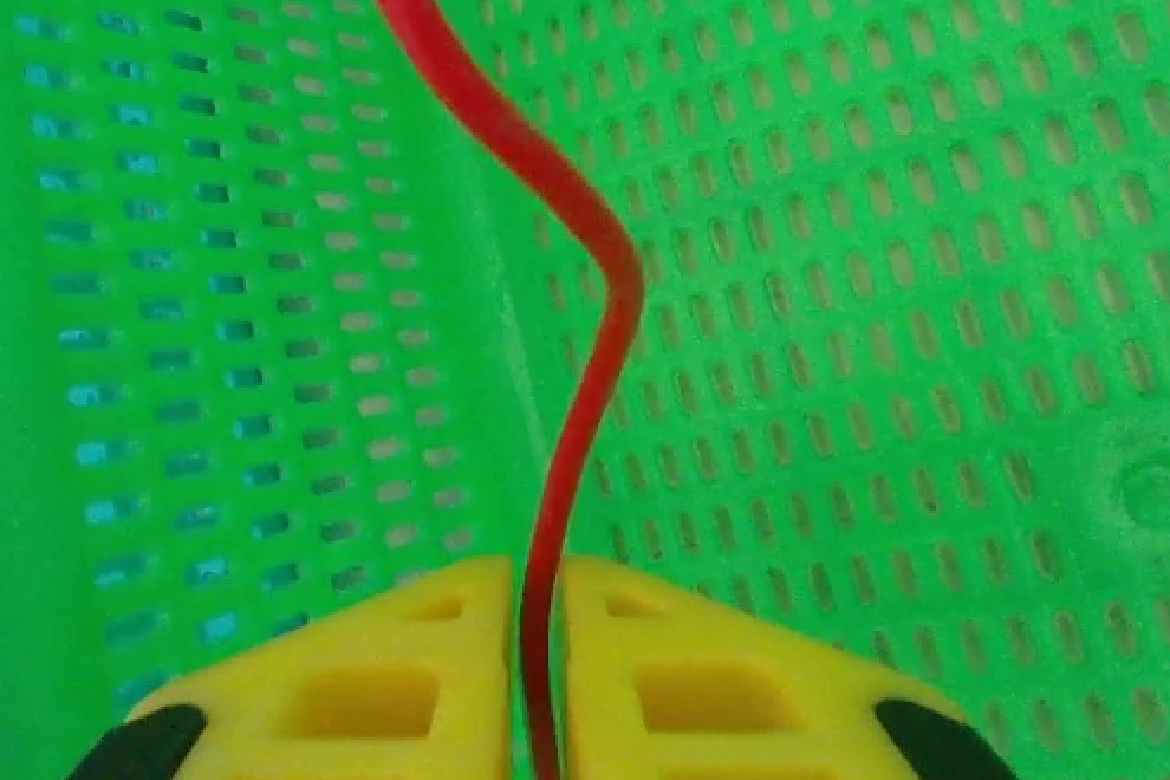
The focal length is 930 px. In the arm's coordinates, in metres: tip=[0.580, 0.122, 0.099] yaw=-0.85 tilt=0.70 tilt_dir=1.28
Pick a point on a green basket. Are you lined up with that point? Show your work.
Green basket: at (908, 159)
Spot straight below the gripper: (706, 506)
Gap right in the image ≈ 0.035 m
Gap up in the image ≈ 0.055 m
Image right, in the arm's axes = (cos(yaw), sin(yaw)) = (cos(-0.85), sin(-0.85)) = (0.660, -0.751)
Image up, in the arm's axes = (-sin(yaw), cos(yaw)) = (0.751, 0.660)
Move = gap right × image right + gap up × image up = 0.035 × (0.660, -0.751) + 0.055 × (0.751, 0.660) = (0.064, 0.010) m
New position = tip + move = (0.580, 0.122) + (0.064, 0.010) = (0.644, 0.132) m
Length of the move = √(0.064² + 0.010²) = 0.065 m
Lined up (within 0.02 m)? 0.065 ≥ 0.02, so no
